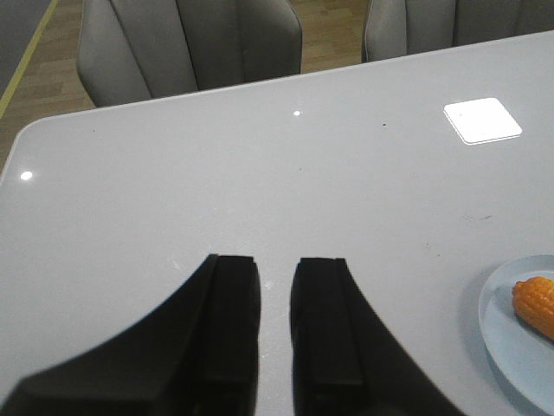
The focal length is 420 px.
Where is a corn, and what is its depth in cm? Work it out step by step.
Pixel: (533, 295)
Edges: (533, 277), (533, 327)
Size in the image = 327 - 277 = 50 px
Physical size ≈ 5.0 cm
Depth = focal length * physical size / size in the image = 420 * 5.0 / 50 = 42.0 cm
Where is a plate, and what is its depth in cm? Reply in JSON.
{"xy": [522, 353], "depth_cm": 43.0}
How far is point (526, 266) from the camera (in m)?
0.493
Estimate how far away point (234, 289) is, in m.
0.102
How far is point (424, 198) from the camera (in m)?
0.580
